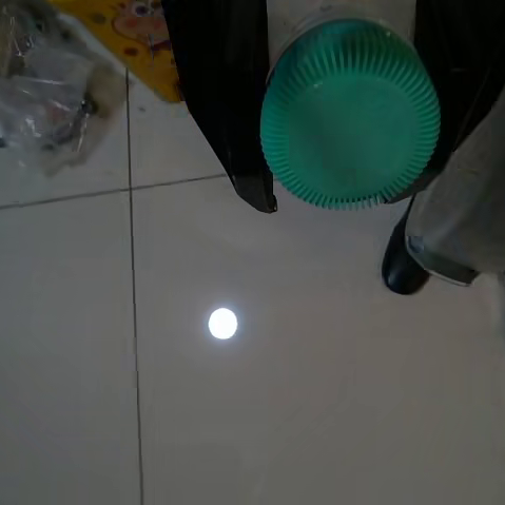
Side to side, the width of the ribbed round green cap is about 1.2 inches.
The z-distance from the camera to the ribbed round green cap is 2.7 inches.
